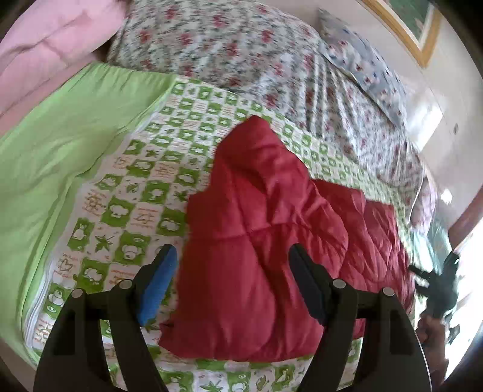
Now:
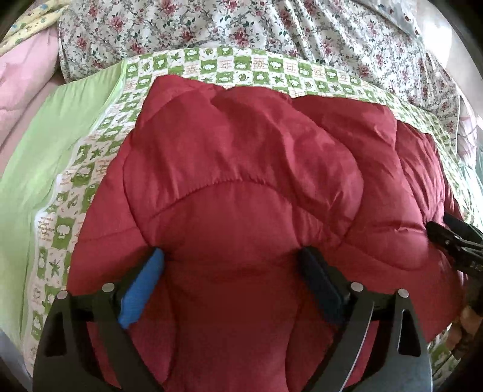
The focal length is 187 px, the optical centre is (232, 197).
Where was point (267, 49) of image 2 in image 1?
[286, 116]
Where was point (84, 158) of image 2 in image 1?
[138, 152]
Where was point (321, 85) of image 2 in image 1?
[314, 155]
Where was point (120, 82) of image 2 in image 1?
[166, 93]
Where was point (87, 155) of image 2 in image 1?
[142, 151]
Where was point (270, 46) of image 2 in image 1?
[289, 114]
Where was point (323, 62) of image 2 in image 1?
[320, 136]
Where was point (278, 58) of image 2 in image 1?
[291, 126]
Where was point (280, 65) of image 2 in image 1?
[291, 132]
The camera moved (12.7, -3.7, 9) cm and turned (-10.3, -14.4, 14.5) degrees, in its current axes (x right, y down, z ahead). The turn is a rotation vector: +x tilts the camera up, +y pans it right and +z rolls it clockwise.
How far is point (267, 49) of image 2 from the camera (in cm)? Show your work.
Same point in image 1: (286, 116)
Lens distortion: too large to triangulate
Depth by eye ~ 35.1 cm
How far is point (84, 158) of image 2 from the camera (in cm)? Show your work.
Same point in image 1: (138, 152)
Lens distortion: too large to triangulate
Depth by eye ~ 22.6 cm
